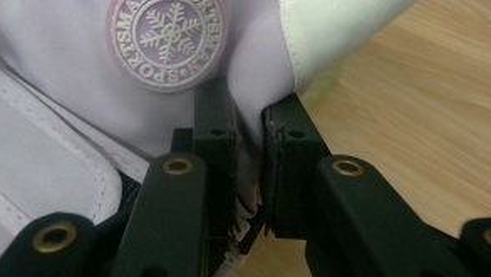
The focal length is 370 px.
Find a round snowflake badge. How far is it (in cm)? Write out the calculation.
Location: (168, 26)
Opposite edges: (110, 38), (224, 24)
Apparent span = √((224 - 110)² + (38 - 24)²) = 115 px
True span ≈ 3.0 cm
Depth = focal length · true span / apparent span = 370 · 3.0 / 115 = 9.7 cm
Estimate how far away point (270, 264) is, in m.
0.235
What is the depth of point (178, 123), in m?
0.112
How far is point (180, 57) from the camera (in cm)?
9.9
